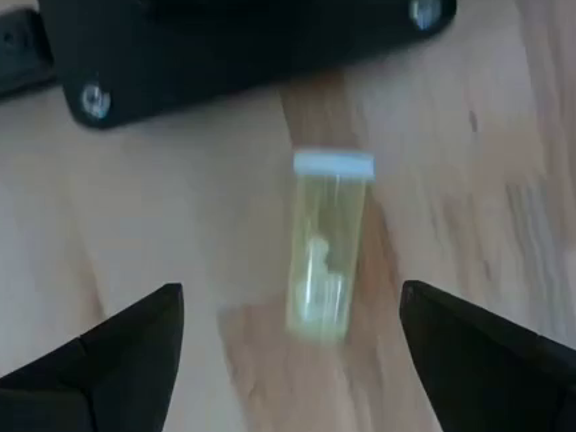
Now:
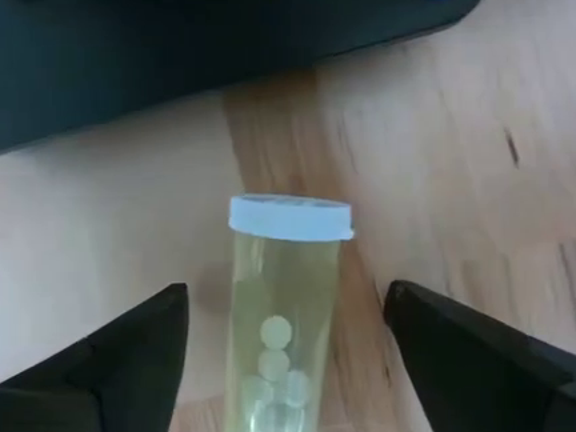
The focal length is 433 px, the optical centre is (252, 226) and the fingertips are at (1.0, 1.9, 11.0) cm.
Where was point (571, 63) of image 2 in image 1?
[511, 68]
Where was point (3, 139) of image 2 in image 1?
[138, 112]
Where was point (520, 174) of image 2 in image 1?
[479, 138]
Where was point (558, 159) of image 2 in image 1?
[502, 128]
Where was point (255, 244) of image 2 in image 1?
[309, 187]
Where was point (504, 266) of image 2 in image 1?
[470, 202]
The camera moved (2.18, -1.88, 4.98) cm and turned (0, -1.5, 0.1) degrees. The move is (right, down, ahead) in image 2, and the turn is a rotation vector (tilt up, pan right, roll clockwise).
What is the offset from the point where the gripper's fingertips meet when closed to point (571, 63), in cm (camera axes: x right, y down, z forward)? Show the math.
In image 1: (511, 68)
Lens distortion: small
Without the rotation = (511, 68) rotated by (0, 1.5, -0.1) degrees = (526, 65)
Shift in x = 526 − 571 = -45 px
Pixels from centre = 526 − 252 = 274 px
Depth = (focal length × move right − pixels from centre × move ahead) ÷ shift = (433 × 2.18 − 274 × 4.98) ÷ (-45) = (943.94 − 1364.52) ÷ (-45) = -420.58 ÷ (-45) = 9.3 cm
Right of the camera = (x − centre x) × depth ÷ focal length = (571 − 252) × 9.3 ÷ 433 = 6.9 cm
Down from the camera = (y − centre y) × depth ÷ focal length = (63 − 226) × 9.3 ÷ 433 = -3.5 cm
Offset = (right, down, depth) − fingertips = (6.9, -3.5, 9.3) − (1.0, 1.9, 11.0) = (5.9, -5.4, -1.7) cm
Between the fingers? no
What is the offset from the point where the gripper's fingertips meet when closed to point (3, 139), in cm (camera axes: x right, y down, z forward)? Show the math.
In image 1: (138, 112)
Lens distortion: small
Without the rotation = (138, 112) rotated by (0, 1.5, -0.1) degrees = (150, 113)
Shift in x = 150 − 3 = 147 px
Pixels from centre = 150 − 252 = -102 px
Depth = (focal length × move right − pixels from centre × move ahead) ÷ shift = (433 × 2.18 − (-102) × 4.98) ÷ 147 = (943.94 − (-507.96)) ÷ 147 = 1451.9 ÷ 147 = 9.9 cm
Right of the camera = (x − centre x) × depth ÷ focal length = (3 − 252) × 9.9 ÷ 433 = -5.7 cm
Down from the camera = (y − centre y) × depth ÷ focal length = (139 − 226) × 9.9 ÷ 433 = -2.0 cm
Offset = (right, down, depth) − fingertips = (-5.7, -2.0, 9.9) − (1.0, 1.9, 11.0) = (-6.7, -3.9, -1.1) cm
Between the fingers? no
